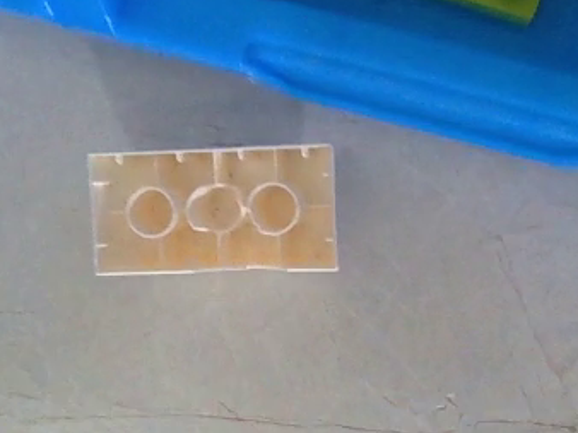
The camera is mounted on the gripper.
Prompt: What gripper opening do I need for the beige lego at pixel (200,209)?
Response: Approximately 3.0 cm

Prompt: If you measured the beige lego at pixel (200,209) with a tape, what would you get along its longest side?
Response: Approximately 6.3 cm

